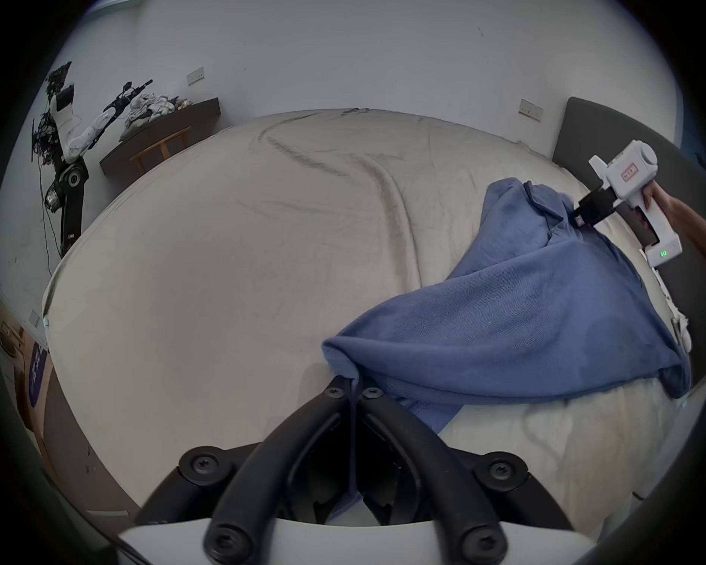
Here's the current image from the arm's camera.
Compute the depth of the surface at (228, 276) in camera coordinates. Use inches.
Maybe 6.5 in.
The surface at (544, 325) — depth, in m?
0.116 m from the camera.
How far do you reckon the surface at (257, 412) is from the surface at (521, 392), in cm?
I'd say 16.3 cm.
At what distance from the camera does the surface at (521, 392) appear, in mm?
It's 97 mm away.
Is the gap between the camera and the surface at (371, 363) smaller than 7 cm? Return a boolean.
false
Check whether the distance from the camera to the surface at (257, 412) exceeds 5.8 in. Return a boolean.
false
